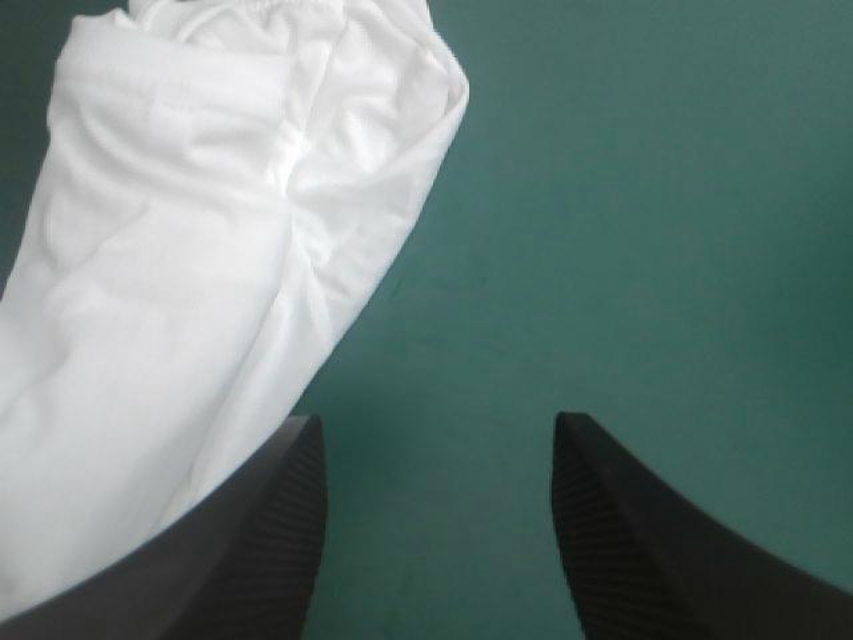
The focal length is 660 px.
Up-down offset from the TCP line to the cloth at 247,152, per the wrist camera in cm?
3.0 centimetres up

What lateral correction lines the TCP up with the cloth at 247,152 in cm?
7.4 centimetres to the left

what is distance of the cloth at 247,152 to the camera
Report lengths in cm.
Approximately 26.9 centimetres

